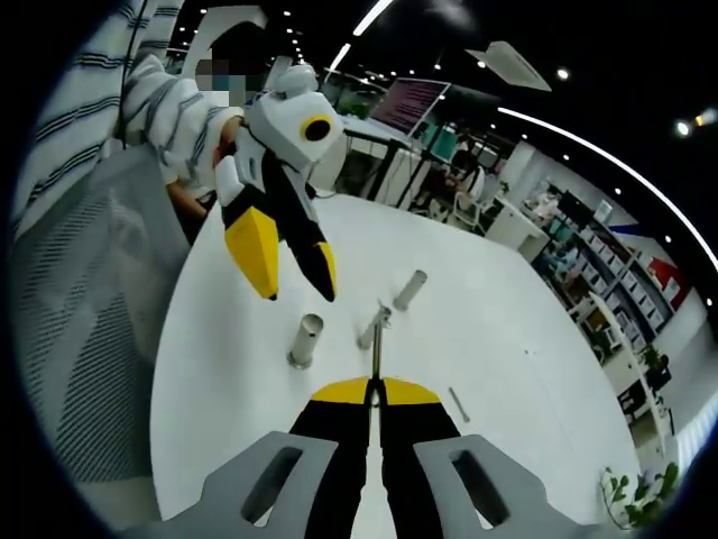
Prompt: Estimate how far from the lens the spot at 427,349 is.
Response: Roughly 30.6 cm.

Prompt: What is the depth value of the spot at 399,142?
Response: Maybe 59.9 cm.

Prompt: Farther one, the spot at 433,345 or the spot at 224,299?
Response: The spot at 433,345, by depth.

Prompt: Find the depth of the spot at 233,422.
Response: Its depth is about 14.8 cm.

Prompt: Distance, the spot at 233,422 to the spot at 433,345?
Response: About 26.6 cm, straight-line.

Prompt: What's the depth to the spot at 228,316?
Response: Somewhere near 22.2 cm.

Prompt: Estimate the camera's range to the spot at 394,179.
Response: Roughly 198.4 cm.

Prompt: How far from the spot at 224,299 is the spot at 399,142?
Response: It's about 59.9 cm.

